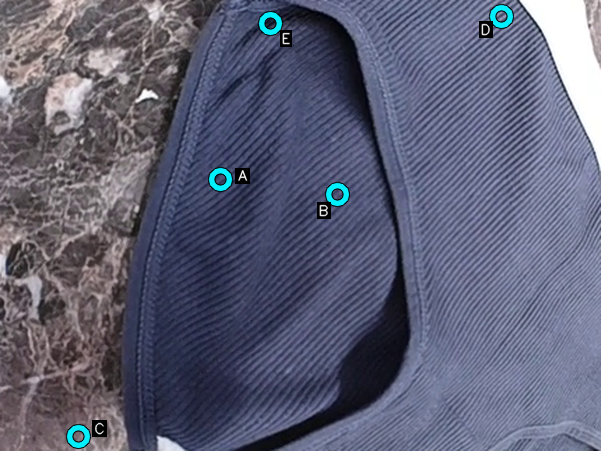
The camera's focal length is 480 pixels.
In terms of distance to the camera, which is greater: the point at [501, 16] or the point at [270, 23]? The point at [501, 16].
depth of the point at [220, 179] About 13.0 centimeters.
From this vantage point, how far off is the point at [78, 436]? About 11.9 centimeters.
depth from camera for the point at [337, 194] About 14.3 centimeters.
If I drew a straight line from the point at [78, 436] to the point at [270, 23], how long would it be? About 13.2 centimeters.
